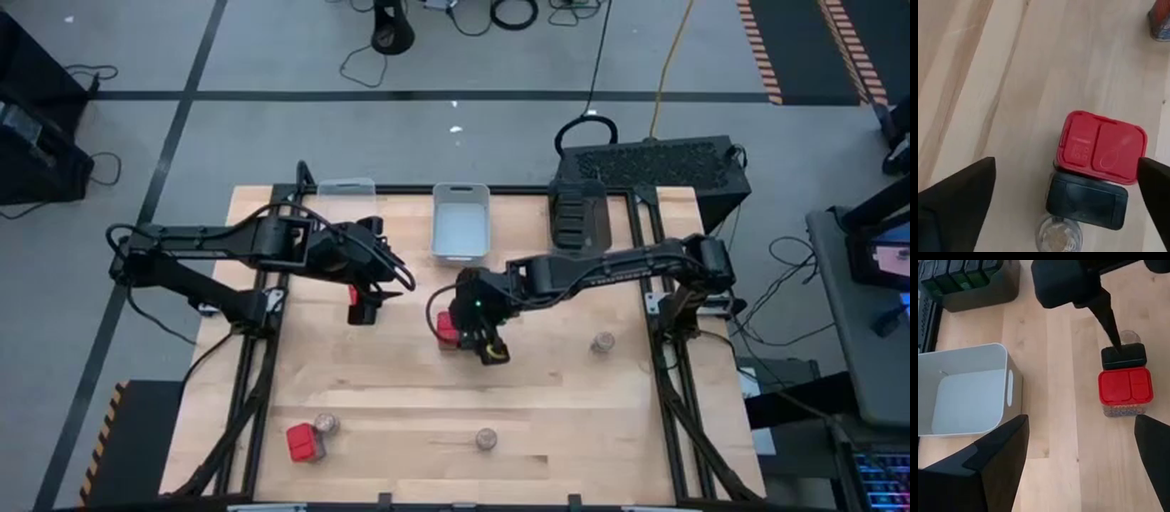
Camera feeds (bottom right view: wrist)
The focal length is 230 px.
Determine if the end effector, advanced 15 cm along its pointing direction, would still be short of the white bin located at column 951, row 393.
=> Yes.
Left or right of the gripper: the white bin located at column 951, row 393?
=> Left.
